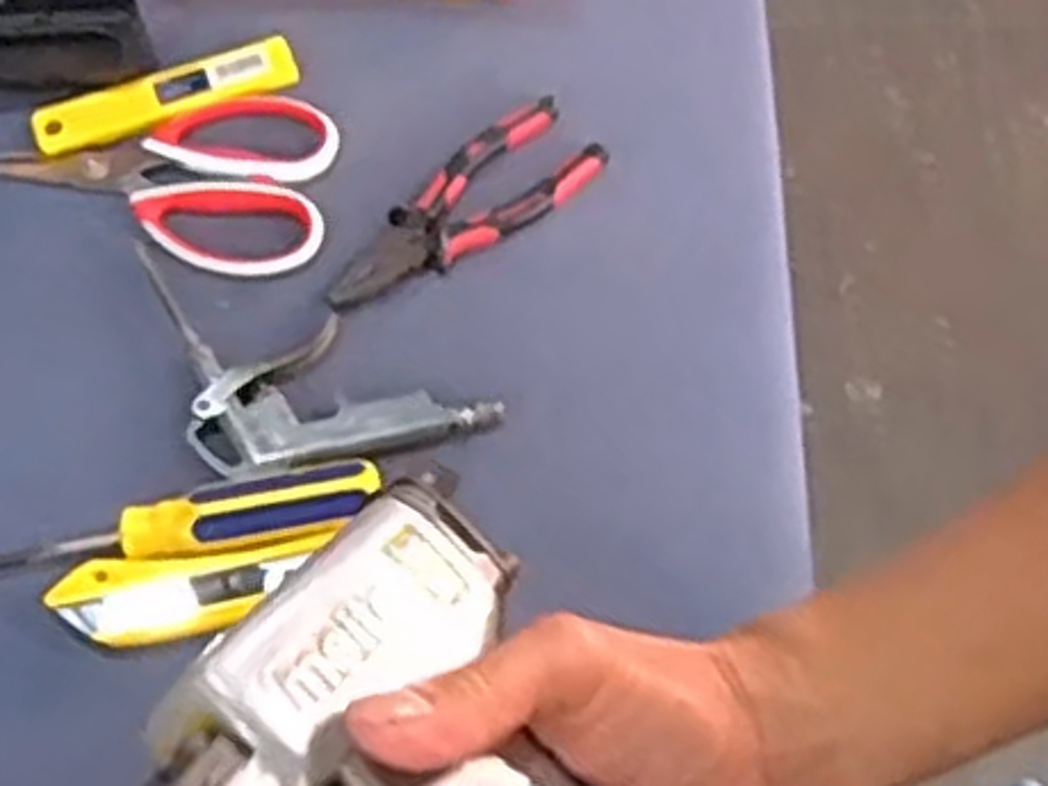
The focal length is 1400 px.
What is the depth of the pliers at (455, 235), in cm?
68.6
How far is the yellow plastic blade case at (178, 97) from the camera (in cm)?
71.2
